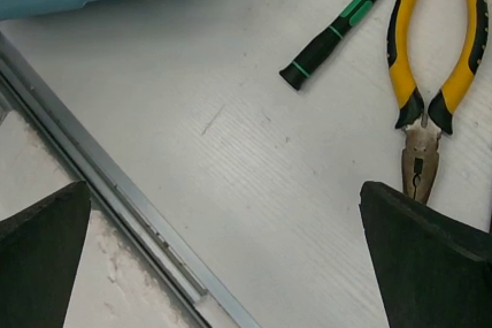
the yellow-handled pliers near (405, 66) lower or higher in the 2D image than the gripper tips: higher
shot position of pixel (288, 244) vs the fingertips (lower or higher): lower
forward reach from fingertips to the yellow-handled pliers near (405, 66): 13.6 cm
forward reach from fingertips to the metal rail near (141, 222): 10.9 cm
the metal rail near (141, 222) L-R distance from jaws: 7.0 cm left
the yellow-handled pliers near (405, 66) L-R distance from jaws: 11.6 cm right
